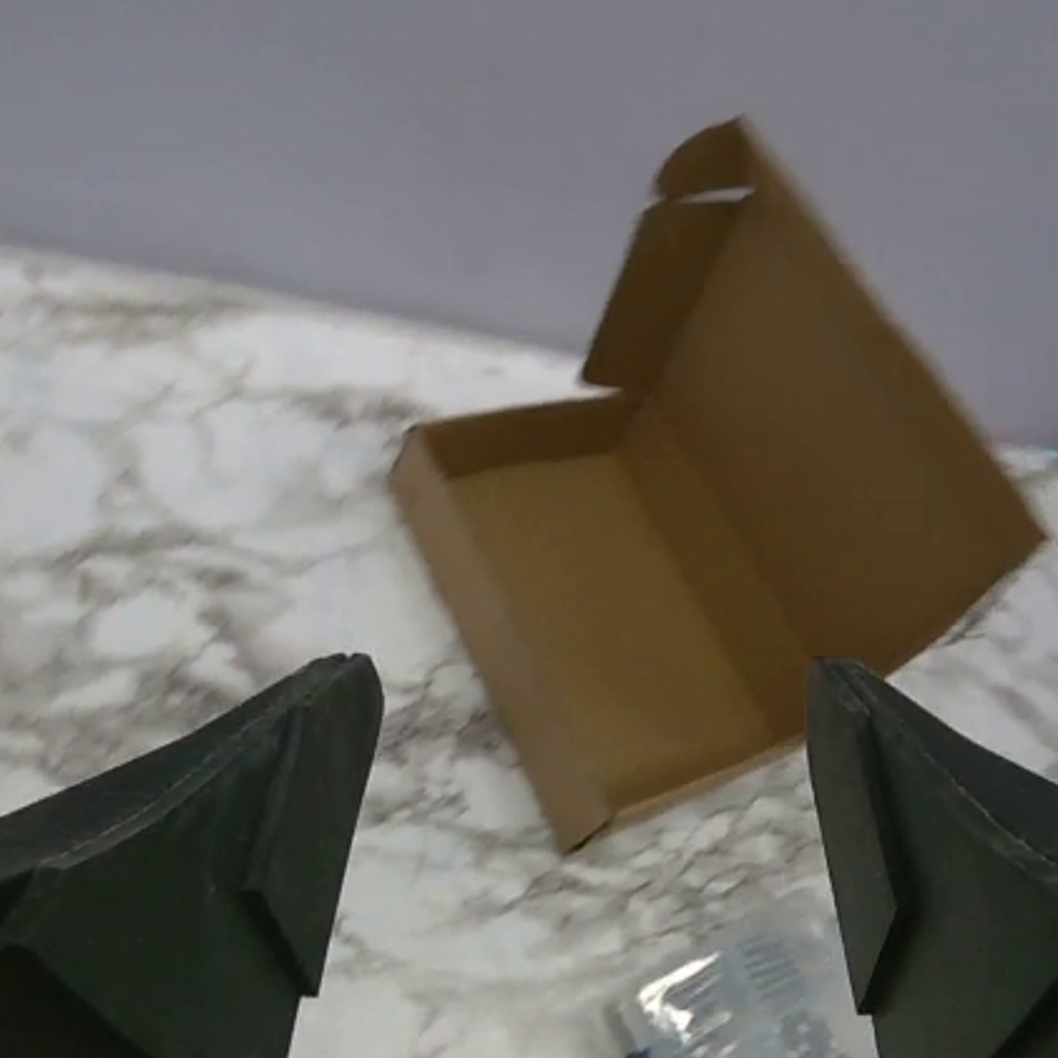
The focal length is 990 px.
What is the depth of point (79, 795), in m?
0.09
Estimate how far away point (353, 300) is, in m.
0.70
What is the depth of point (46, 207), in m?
0.59
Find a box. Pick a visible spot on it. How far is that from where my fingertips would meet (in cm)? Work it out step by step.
Where the fingertips would meet: pixel (586, 682), depth ≈ 14.9 cm
Box: pixel (770, 493), depth ≈ 59.2 cm
Forward = object depth - fingertip depth = 59.2 - 14.9 = 44.3 cm
Right of the fingertips ≈ 9.0 cm
Down from the fingertips ≈ -5.7 cm
Total distance = √(forward² + right² + down²) = √(44.3² + 9.0² + (-5.7)²) = 45.6 cm
